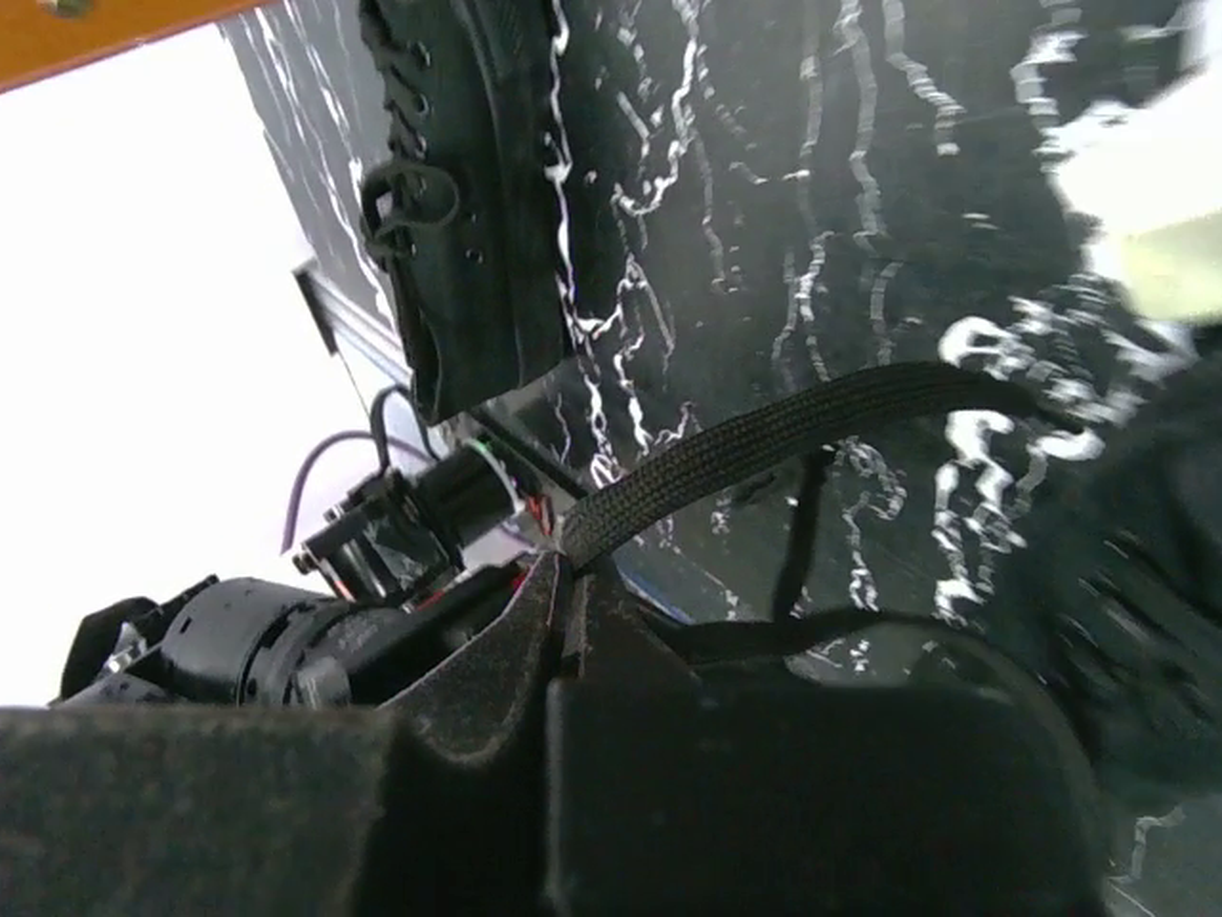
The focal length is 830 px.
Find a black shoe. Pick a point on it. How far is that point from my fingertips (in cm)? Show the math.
Where the fingertips would meet: at (574, 565), depth ≈ 14.9 cm
Black shoe: at (463, 201), depth ≈ 31.5 cm
Ahead = object depth - fingertip depth = 31.5 - 14.9 = 16.6 cm
Right of the fingertips ≈ -5.1 cm
Down from the fingertips ≈ -11.9 cm
Total distance = √(ahead² + right² + down²) = √(16.6² + (-5.1)² + (-11.9)²) = 21.1 cm
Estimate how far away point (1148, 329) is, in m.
0.186
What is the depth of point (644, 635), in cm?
9.8
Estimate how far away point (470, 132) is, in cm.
30.1
